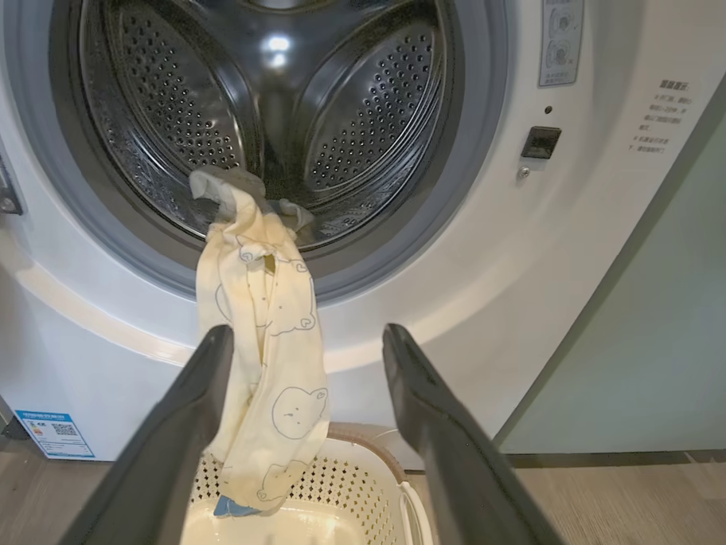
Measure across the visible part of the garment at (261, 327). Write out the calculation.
Actual span ≈ 40.0 cm
Endpoints: (250, 173), (274, 507)
Span in the image = sqrt((274 - 250)^2 + (507 - 173)^2) = 335 px
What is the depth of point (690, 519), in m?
0.541
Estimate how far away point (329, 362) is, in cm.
41.1
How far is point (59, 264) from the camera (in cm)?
34.3
